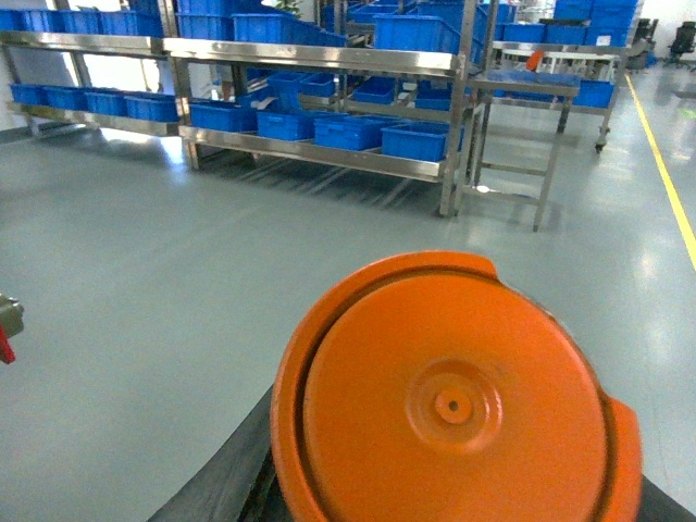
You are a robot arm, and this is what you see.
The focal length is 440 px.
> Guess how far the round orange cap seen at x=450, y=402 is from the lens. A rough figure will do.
0.07 m
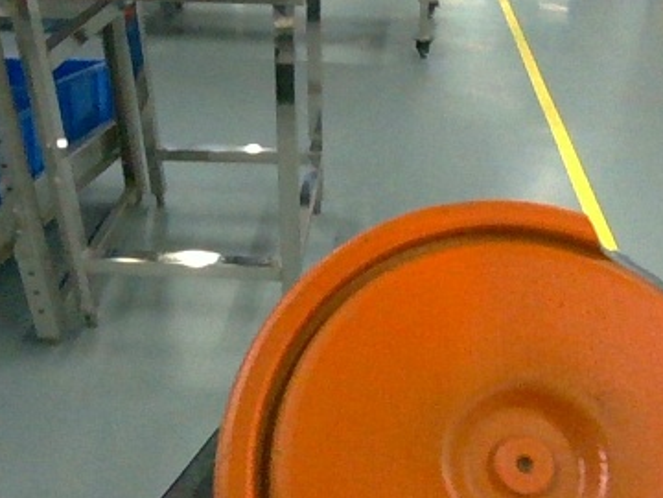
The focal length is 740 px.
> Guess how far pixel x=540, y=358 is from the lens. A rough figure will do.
0.07 m
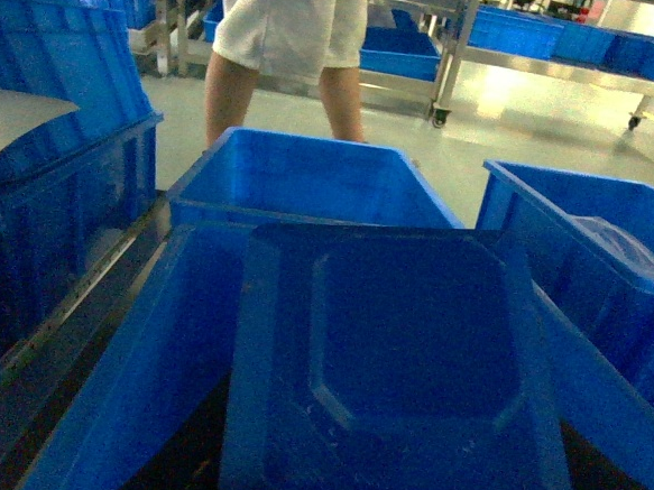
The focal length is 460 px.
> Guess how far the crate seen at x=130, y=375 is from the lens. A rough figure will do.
0.25 m
